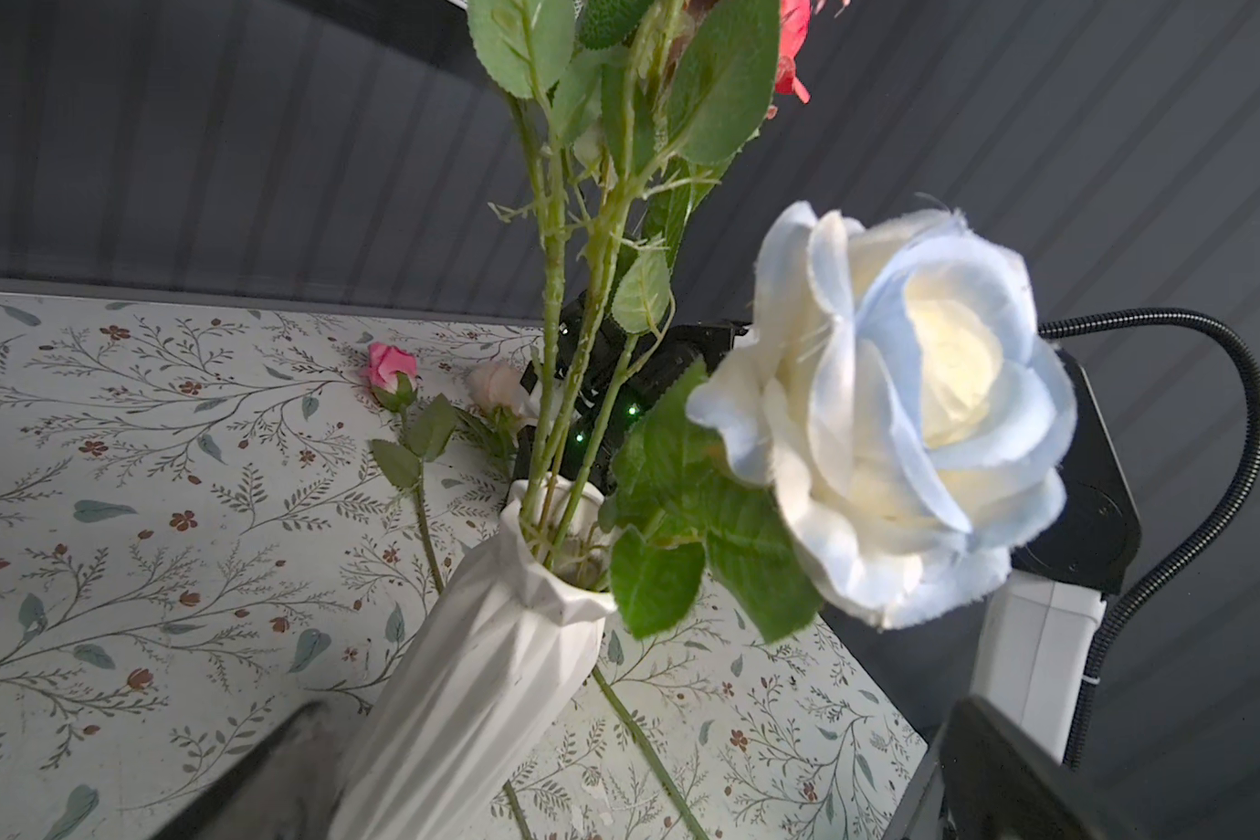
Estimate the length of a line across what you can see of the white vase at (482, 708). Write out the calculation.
Actual size ≈ 7.3 cm
Edges: (403, 659), (537, 742)
Size in pixels = √((537 - 403)² + (742 - 659)²) = 158 px
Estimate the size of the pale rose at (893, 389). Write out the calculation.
Actual size ≈ 7.2 cm
Edges: (772, 228), (1012, 547)
Size in pixels = √((1012 - 772)² + (547 - 228)²) = 399 px
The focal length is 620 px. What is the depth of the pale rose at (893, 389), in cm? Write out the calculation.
Distance = focal length · actual size / size in pixels = 620 · 7.2 / 399 = 11.2 cm
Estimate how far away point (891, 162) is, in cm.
76.8
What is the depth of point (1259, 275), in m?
0.564
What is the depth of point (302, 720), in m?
0.089
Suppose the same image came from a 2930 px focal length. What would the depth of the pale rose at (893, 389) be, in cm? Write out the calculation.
Distance = focal length · actual size / size in pixels = 2930 · 7.2 / 399 = 52.9 cm
